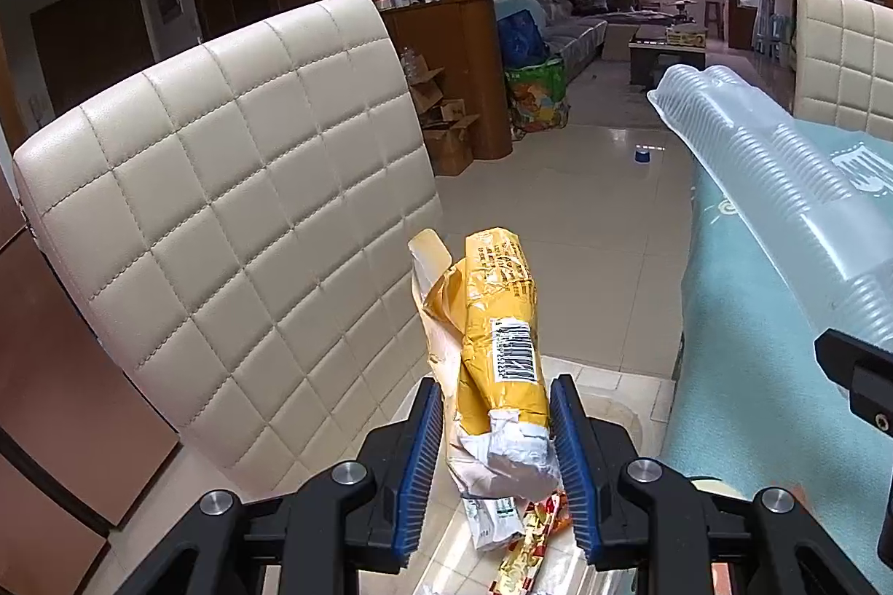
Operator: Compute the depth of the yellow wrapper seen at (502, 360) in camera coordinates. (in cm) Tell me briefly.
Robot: It's about 11.5 cm away.
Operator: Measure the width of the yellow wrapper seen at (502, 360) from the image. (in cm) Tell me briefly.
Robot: That'd be about 2.0 cm.
